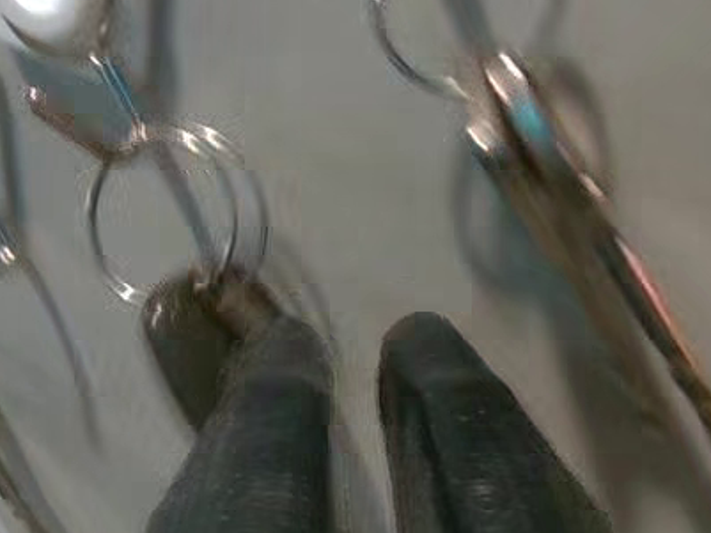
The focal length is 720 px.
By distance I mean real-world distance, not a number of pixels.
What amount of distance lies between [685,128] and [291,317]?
2.93 inches

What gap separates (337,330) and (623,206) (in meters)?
0.06

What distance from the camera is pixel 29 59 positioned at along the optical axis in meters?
0.15

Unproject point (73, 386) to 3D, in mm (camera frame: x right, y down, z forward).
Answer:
(-78, 33, 192)

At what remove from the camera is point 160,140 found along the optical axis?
5.37 inches

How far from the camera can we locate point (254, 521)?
59 mm

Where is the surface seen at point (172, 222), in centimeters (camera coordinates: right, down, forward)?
(-3.7, -0.9, 14.2)

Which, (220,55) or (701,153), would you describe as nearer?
(701,153)

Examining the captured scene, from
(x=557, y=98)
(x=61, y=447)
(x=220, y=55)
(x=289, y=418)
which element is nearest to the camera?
(x=289, y=418)

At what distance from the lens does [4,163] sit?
6.63 inches

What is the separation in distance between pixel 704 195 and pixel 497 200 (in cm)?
2.6

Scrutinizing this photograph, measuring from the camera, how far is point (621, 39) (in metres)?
0.09

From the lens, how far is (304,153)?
120 mm

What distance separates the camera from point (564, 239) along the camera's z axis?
9.8 cm

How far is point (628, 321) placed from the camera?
0.324 ft

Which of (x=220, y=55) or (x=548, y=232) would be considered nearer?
(x=548, y=232)

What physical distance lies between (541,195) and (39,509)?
21.8cm

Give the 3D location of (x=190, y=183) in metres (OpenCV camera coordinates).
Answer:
(-0.032, -0.016, 0.136)

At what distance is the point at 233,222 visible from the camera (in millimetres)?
134

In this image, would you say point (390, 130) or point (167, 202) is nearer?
point (390, 130)

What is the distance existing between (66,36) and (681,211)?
4.15 inches

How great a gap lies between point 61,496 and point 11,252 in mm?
92

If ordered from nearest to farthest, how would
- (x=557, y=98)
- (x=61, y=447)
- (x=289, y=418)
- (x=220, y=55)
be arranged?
(x=289, y=418)
(x=557, y=98)
(x=220, y=55)
(x=61, y=447)
